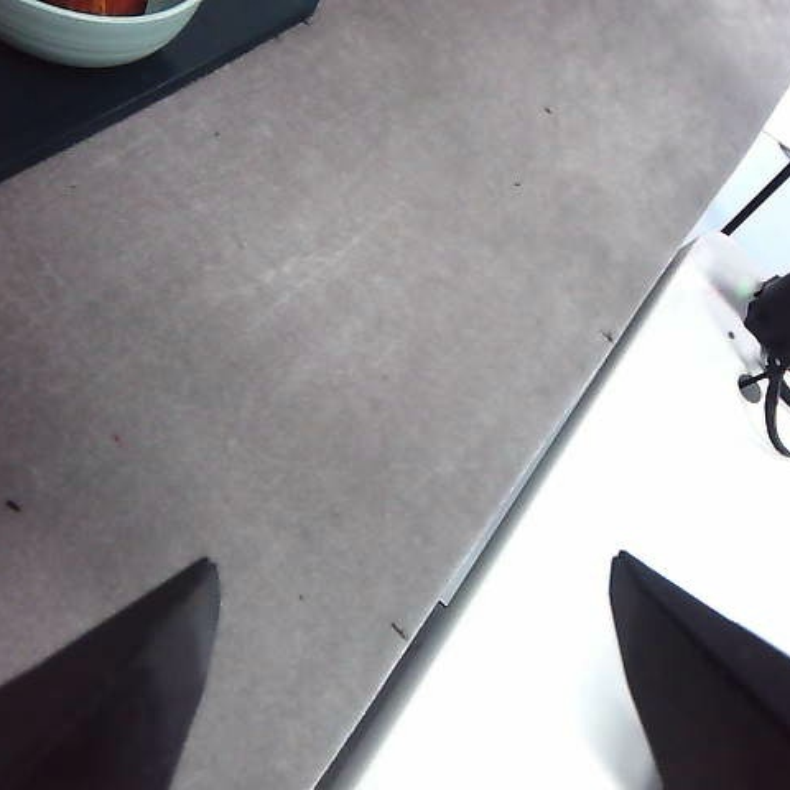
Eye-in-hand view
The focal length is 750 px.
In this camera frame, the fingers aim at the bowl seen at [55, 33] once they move up.
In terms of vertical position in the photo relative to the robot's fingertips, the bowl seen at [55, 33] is further up.
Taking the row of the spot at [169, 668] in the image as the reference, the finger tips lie above it.
